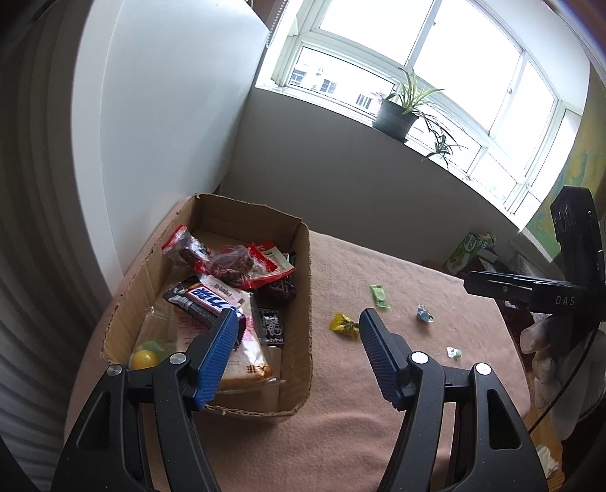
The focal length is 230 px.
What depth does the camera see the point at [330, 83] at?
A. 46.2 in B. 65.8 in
A. 46.2 in
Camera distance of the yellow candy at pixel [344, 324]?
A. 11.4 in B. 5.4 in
A. 11.4 in
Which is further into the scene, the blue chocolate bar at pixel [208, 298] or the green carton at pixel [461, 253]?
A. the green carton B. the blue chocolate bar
A. the green carton
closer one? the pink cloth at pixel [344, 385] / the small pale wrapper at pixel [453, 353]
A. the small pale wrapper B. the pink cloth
B. the pink cloth
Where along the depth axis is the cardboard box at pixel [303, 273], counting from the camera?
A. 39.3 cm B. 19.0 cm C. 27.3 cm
C. 27.3 cm
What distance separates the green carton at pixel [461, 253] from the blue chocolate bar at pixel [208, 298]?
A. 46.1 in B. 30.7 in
A. 46.1 in
